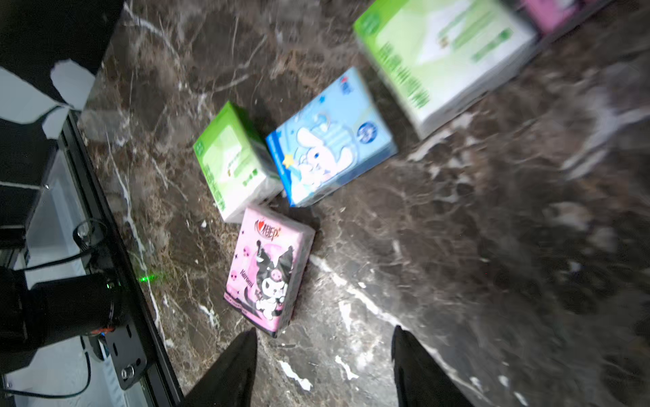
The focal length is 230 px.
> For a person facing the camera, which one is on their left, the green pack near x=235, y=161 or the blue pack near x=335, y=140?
The blue pack
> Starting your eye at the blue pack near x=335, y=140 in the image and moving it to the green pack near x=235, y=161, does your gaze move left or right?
Left
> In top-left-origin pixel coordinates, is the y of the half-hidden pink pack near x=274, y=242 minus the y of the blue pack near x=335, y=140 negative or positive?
Positive
